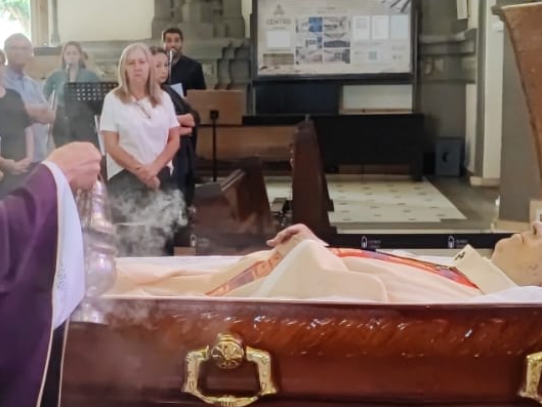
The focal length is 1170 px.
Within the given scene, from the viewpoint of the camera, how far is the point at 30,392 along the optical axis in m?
2.00

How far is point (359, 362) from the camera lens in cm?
236

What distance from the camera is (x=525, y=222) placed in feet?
26.4

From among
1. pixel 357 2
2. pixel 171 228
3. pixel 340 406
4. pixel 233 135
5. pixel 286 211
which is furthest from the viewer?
pixel 357 2

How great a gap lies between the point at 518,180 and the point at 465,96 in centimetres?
606

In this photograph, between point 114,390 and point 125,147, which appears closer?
point 114,390

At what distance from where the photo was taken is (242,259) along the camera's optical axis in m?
2.92

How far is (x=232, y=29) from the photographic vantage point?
1417 centimetres

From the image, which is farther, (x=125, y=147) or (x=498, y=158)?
(x=498, y=158)

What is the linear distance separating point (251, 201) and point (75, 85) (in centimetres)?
223

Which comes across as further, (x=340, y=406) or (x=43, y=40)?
(x=43, y=40)

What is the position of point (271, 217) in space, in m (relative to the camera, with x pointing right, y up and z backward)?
(0.00, -0.08, -6.80)

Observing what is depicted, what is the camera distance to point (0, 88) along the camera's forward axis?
6588mm

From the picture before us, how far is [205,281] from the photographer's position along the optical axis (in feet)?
9.02

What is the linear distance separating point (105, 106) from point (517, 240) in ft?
10.7

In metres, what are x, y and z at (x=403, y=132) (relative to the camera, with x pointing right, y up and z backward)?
(1.51, 0.81, -13.51)

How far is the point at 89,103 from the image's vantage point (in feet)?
25.9

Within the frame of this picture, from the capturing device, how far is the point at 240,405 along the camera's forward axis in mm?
2377

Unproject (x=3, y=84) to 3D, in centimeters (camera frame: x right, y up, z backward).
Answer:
(-155, 69, -672)

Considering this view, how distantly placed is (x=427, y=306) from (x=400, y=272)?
0.32 m

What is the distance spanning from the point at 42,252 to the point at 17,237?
2.0 inches

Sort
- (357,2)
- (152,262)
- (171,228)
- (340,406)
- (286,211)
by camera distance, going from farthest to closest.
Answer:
(357,2), (286,211), (171,228), (152,262), (340,406)

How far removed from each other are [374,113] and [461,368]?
11.5 metres
